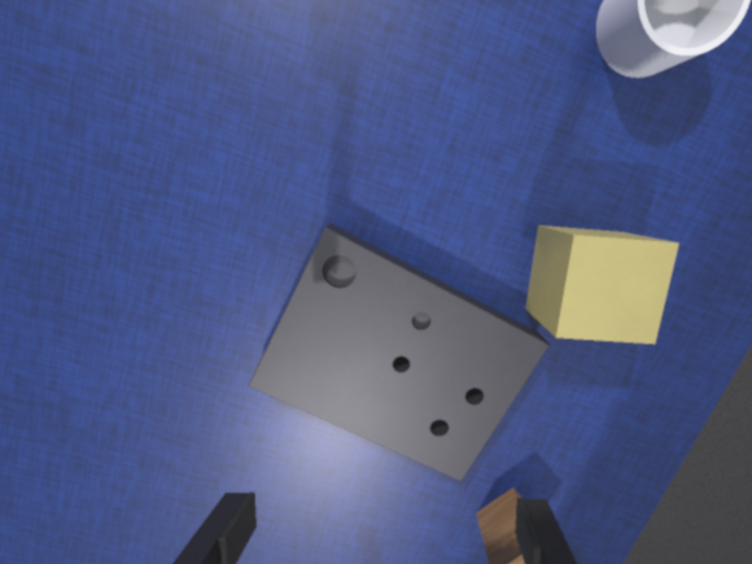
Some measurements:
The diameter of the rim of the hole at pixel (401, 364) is 0.009 m.
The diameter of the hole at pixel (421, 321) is 0.009 m.
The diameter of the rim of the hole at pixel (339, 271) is 0.016 m.
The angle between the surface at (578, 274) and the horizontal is 0 degrees.
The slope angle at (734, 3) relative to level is 90 degrees.
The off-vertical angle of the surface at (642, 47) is 0 degrees.
